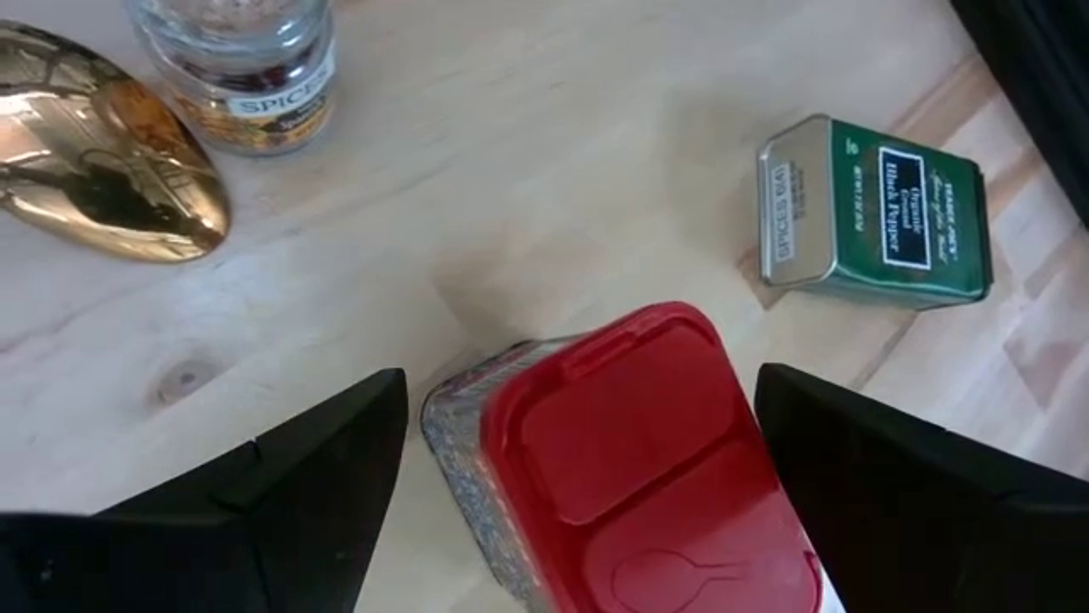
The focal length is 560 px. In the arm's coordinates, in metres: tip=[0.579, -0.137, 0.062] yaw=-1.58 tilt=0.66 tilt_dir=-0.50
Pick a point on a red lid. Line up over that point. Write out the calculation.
Red lid: pixel (647, 460)
Spot straight below the gripper: (595, 398)
Offset right in the picture ≈ 0.001 m
Offset up in the picture ≈ -0.011 m
Picture right, in the arm's axes = (cos(yaw), sin(yaw)) = (cos(-1.58), sin(-1.58)) = (-0.009, -1.000)
Picture up, in the arm's axes = (-sin(yaw), cos(yaw)) = (1.000, -0.009)
Move = offset right * picture right + offset up * picture up = 0.001 * (-0.009, -1.000) + (-0.011) * (1.000, -0.009) = (-0.011, -0.001) m
Target = tip + move = (0.579, -0.137) + (-0.011, -0.001) = (0.568, -0.138) m
Distance to move = sqrt((-0.011)^2 + (-0.001)^2) = 0.011 m
Lined up before moving (within 0.02 m)? 0.011 < 0.02, so yes
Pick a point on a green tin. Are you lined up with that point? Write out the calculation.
Green tin: pixel (877, 215)
Spot straight below the gripper: (595, 398)
Offset right in the picture ≈ 0.123 m
Offset up in the picture ≈ 0.066 m
Picture right, in the arm's axes = (cos(yaw), sin(yaw)) = (cos(-1.58), sin(-1.58)) = (-0.009, -1.000)
Picture up, in the arm's axes = (-sin(yaw), cos(yaw)) = (1.000, -0.009)
Move = offset right * picture right + offset up * picture up = 0.123 * (-0.009, -1.000) + 0.066 * (1.000, -0.009) = (0.065, -0.124) m
Target = tip + move = (0.579, -0.137) + (0.065, -0.124) = (0.644, -0.261) m
Distance to move = sqrt(0.065^2 + (-0.124)^2) = 0.140 m
Lined up (within 0.02 m)? 0.140 >= 0.02, so no
